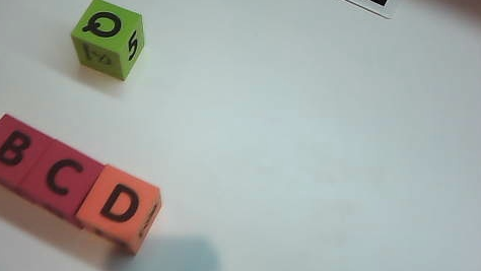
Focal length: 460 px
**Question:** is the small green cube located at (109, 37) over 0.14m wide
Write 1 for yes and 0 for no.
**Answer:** 0

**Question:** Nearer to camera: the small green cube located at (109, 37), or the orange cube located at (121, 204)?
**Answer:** The orange cube

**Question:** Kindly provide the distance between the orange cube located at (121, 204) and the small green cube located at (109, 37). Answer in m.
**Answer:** 0.166m

